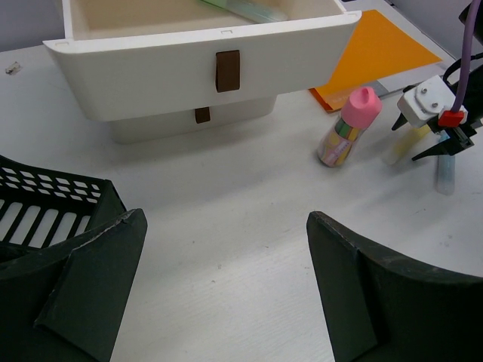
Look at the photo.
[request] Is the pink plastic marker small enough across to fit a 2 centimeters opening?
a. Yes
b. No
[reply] b
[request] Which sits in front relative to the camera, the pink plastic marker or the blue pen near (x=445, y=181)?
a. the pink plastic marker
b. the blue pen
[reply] a
